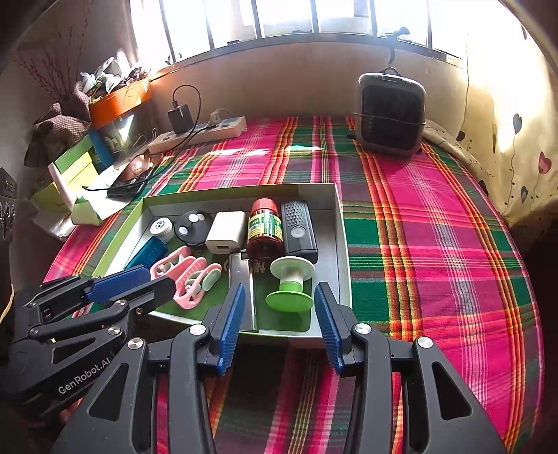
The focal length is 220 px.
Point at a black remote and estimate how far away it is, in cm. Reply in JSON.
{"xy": [299, 238], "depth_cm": 17.4}
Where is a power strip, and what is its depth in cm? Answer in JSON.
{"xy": [229, 128], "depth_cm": 39.8}
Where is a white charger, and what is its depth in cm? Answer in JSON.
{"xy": [227, 234], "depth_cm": 19.1}
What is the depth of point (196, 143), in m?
0.43
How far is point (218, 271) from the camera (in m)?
0.18
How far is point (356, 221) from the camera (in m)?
0.21
